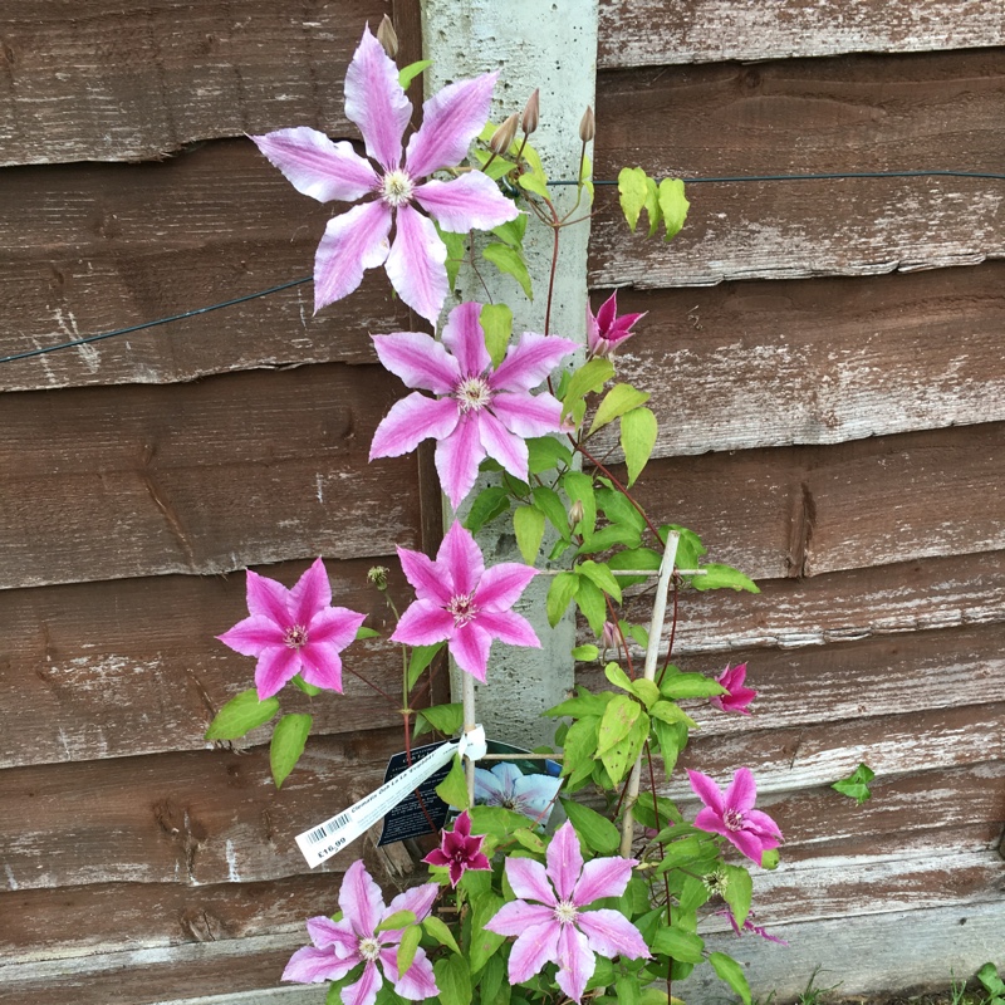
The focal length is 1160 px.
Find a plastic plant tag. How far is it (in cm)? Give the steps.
Location: (382, 799)
Endpoints: (304, 854), (483, 731)
Size in pixels = sqrt((483 - 304)^2 + (854 - 731)^2) = 217 px
True size ≈ 14.1 cm
Depth = focal length * true size / size in pixels = 1160 * 14.1 / 217 = 75.4 cm
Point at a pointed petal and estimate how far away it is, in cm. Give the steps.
Location: (376, 101)
Endpoints: (368, 25), (391, 168)
Size in pixels = sqrt((391 - 368)^2 + (168 - 25)^2) = 145 px
True size ≈ 7.4 cm
Depth = focal length * true size / size in pixels = 1160 * 7.4 / 145 = 59.2 cm
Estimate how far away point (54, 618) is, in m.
0.935
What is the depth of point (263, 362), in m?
0.846
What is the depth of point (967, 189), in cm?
85.6
